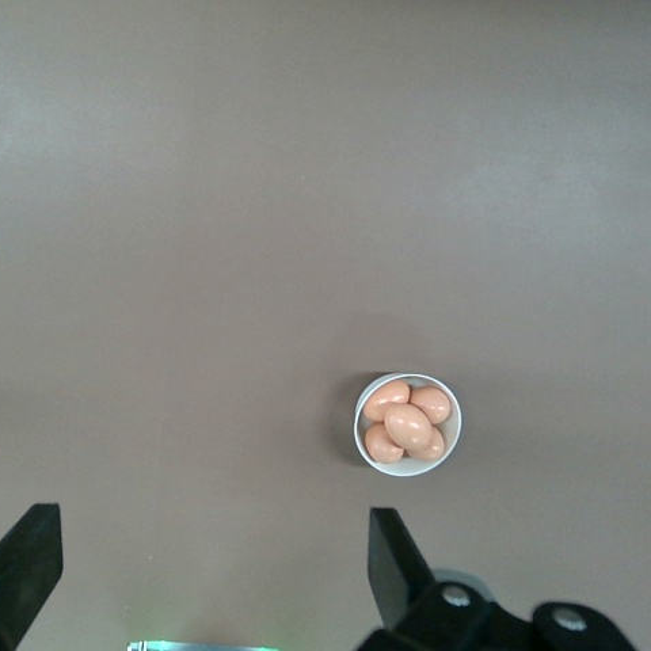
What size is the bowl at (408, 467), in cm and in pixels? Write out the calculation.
True span ≈ 11.6 cm
Edges: (354, 425), (460, 425)
Span in pixels = 460 - 354 = 106 px
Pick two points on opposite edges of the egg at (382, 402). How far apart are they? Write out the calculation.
True span ≈ 5.7 cm
Edges: (365, 415), (407, 384)
Span in pixels = sqrt((407 - 365)^2 + (415 - 384)^2) = 52 px
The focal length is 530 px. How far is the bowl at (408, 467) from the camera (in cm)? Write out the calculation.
Distance = focal length * true span / span in pixels = 530 * 11.6 / 106 = 58.0 cm
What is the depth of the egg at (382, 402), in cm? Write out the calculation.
Distance = focal length * true span / span in pixels = 530 * 5.7 / 52 = 58.1 cm
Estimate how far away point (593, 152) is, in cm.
57.1
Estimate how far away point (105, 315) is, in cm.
58.3
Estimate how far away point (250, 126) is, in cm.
55.2
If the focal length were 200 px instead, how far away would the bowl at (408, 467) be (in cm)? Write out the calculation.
Distance = focal length * true span / span in pixels = 200 * 11.6 / 106 = 21.9 cm
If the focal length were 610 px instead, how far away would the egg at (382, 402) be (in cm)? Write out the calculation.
Distance = focal length * true span / span in pixels = 610 * 5.7 / 52 = 66.9 cm
